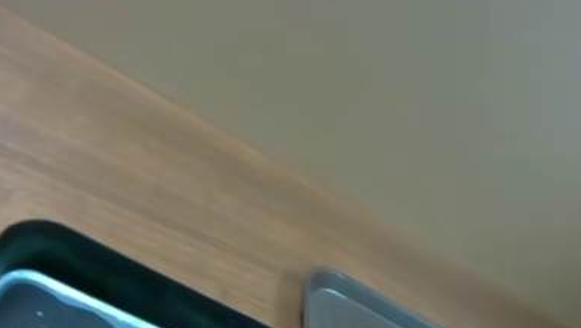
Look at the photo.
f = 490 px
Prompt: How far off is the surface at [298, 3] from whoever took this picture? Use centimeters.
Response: 56.1 cm

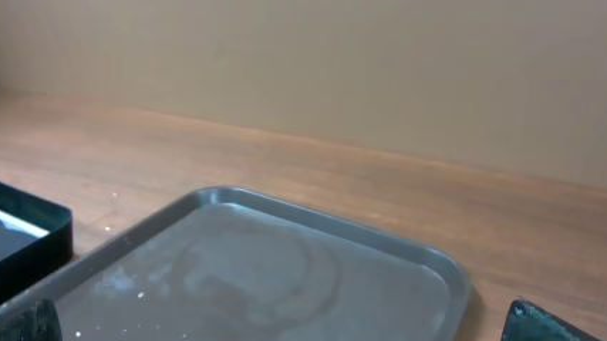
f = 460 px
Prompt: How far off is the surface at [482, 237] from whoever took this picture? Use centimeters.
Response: 46.2 cm

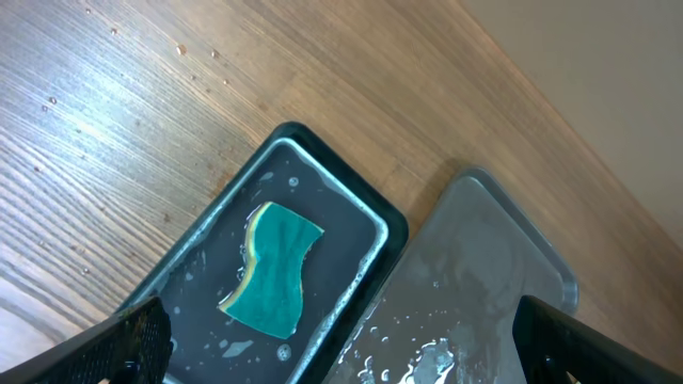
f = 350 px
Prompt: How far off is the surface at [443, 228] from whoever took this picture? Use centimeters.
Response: 45.3 cm

